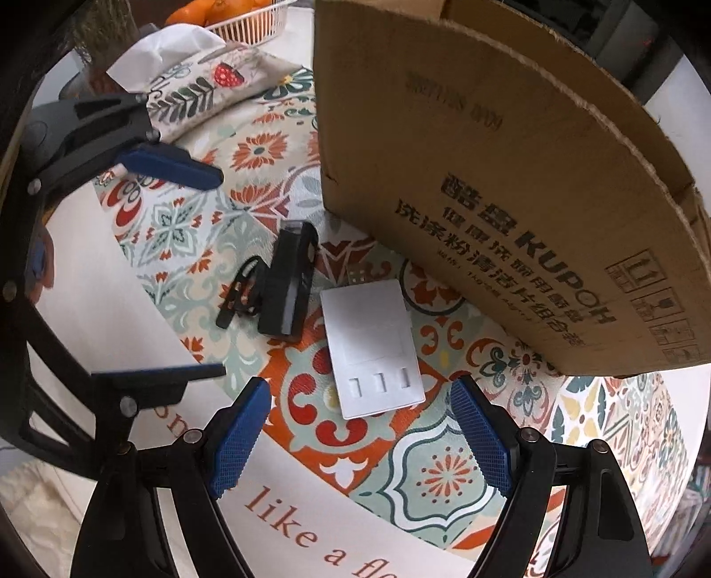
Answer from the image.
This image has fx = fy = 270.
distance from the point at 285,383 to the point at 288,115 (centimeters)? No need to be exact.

24 cm.

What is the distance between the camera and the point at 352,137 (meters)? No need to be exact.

0.10 m.

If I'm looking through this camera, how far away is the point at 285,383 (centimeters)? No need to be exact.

16 cm.

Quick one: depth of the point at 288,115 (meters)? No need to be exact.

0.22 m.

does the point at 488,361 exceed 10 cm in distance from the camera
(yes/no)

Yes.

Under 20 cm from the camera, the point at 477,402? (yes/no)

Yes.

